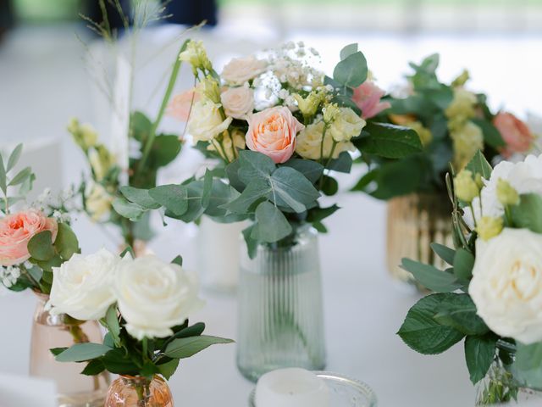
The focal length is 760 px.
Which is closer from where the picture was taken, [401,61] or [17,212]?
[17,212]

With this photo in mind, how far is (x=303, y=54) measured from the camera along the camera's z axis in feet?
2.97

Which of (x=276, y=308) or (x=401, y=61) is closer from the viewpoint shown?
(x=276, y=308)

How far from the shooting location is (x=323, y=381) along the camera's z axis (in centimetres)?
79

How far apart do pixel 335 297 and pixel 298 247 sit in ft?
1.01

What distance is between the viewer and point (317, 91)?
0.87m

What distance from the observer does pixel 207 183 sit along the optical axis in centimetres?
84

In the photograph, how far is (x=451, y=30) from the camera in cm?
655

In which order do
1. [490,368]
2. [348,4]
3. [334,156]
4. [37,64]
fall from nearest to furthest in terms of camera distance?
1. [490,368]
2. [334,156]
3. [37,64]
4. [348,4]

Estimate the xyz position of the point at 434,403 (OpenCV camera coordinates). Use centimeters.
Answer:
(21, 25, 96)

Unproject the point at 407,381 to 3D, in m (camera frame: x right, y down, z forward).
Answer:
(0.18, 0.24, 1.01)

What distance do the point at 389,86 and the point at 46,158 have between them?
623 millimetres

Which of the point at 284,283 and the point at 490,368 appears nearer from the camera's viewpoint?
the point at 490,368

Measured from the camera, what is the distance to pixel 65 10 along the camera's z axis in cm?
705

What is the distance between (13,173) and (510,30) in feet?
19.5

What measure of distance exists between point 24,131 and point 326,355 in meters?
2.79

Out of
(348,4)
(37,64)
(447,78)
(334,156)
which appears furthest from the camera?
(348,4)

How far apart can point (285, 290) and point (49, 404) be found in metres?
0.36

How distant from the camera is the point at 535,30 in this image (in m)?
6.44

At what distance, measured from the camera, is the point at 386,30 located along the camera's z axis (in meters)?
6.65

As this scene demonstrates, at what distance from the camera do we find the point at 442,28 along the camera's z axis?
657cm

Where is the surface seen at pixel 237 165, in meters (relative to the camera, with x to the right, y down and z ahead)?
(-0.04, -0.04, 0.86)

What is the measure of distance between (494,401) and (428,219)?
527mm
